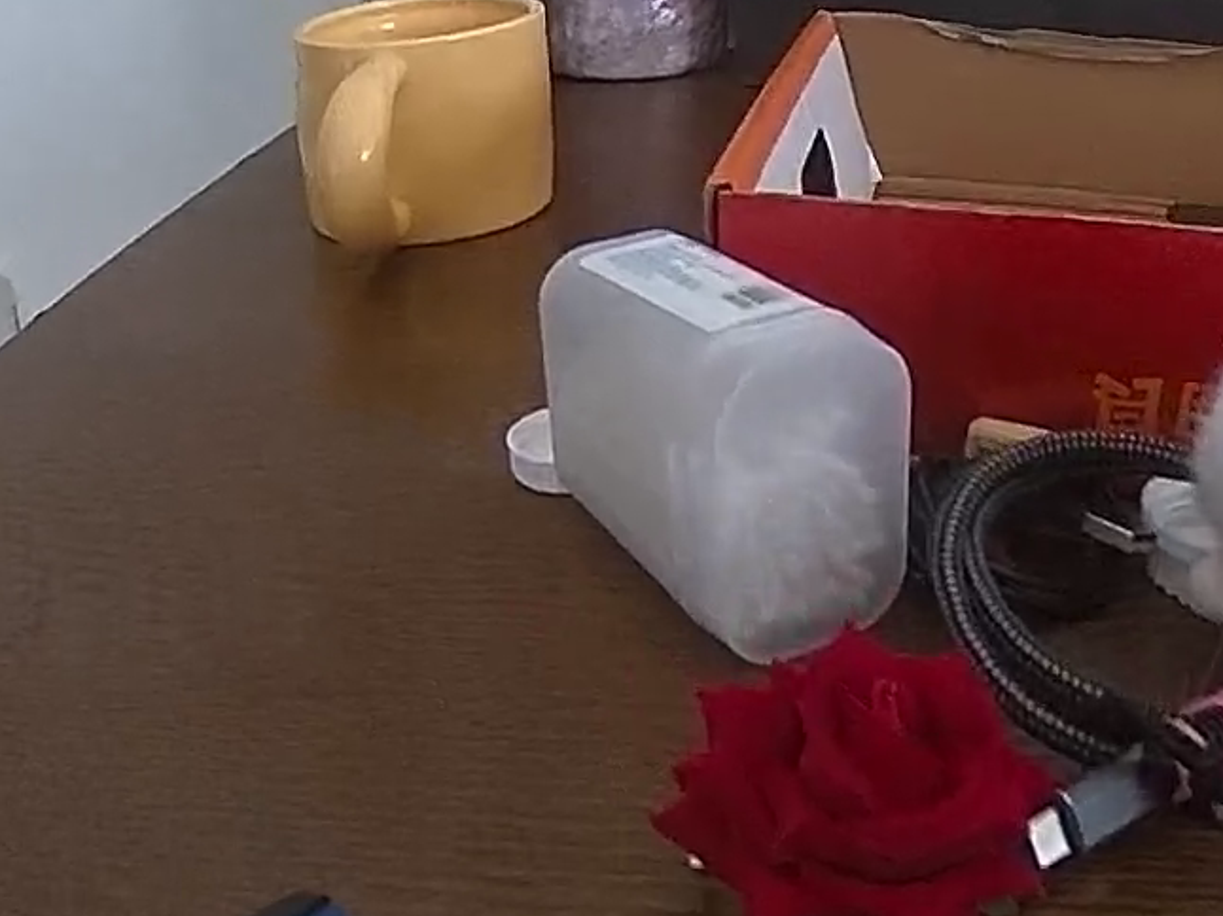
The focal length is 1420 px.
**In a horizontally flipped copy of this photo, which side would the red rose located at <849, 801> be on compared with the yellow mug located at <423, 120>, right or left? Answer in JSON.**
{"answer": "left"}

**Sliding the yellow mug located at <423, 120> toward the red rose located at <849, 801>? Push it right or left, as the camera sees it? Answer in JSON.**
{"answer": "right"}

**If the two objects were slid sideways until they lined up along the camera's line of sight, which would be blocked from view, the yellow mug located at <423, 120> or the red rose located at <849, 801>? Answer in JSON.**
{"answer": "the yellow mug"}

**With y measured upward from the image's bottom edge, is the y of the yellow mug located at <423, 120> less than the y of the red rose located at <849, 801>? Answer in JSON.**
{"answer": "no"}

